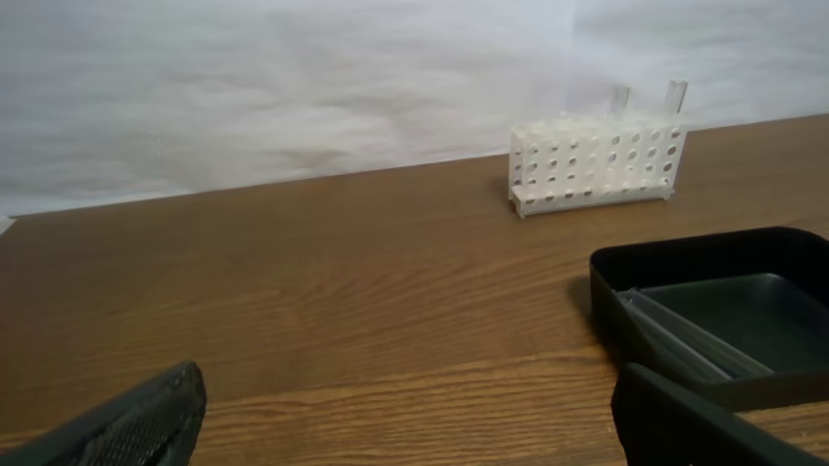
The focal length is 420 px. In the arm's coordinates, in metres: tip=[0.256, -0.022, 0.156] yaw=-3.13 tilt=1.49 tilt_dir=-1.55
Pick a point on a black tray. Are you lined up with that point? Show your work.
Black tray: pixel (741, 280)
Going straight down, the gripper lands: below the image
Gap right in the image ≈ 0.262 m
Gap up in the image ≈ 0.223 m
Image right, in the arm's axes = (cos(yaw), sin(yaw)) = (cos(-3.13), sin(-3.13)) = (-1.000, -0.012)
Image up, in the arm's axes = (-sin(yaw), cos(yaw)) = (0.012, -1.000)
Move = gap right · image right + gap up · image up = 0.262 · (-1.000, -0.012) + 0.223 · (0.012, -1.000) = (-0.259, -0.226) m
Target = tip + move = (0.256, -0.022) + (-0.259, -0.226) = (-0.003, -0.248) m
Distance to move = √((-0.259)² + (-0.226)²) = 0.344 m
Lined up (within 0.02 m)? 0.344 ≥ 0.02, so no
